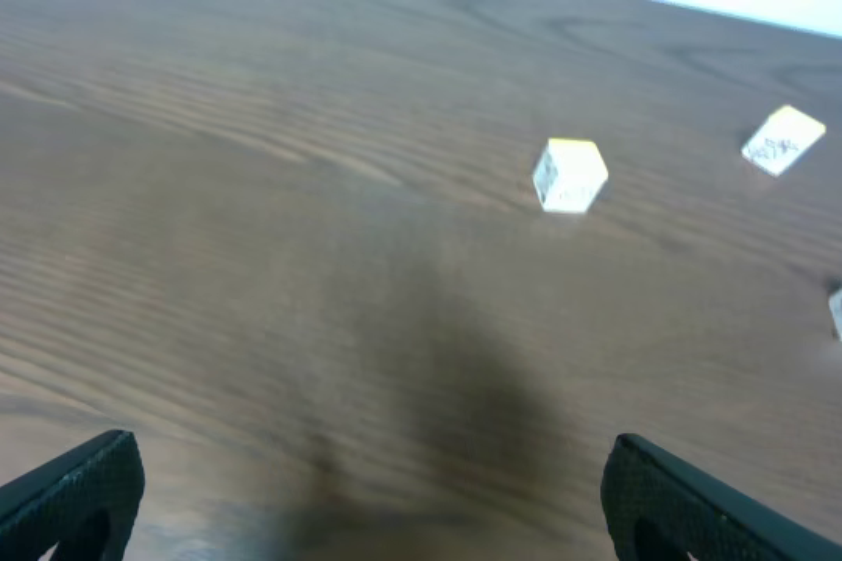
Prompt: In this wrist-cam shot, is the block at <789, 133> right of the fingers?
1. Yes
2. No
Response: 1

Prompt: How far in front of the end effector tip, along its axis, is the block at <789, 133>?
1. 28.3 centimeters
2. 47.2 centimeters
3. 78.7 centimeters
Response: 1

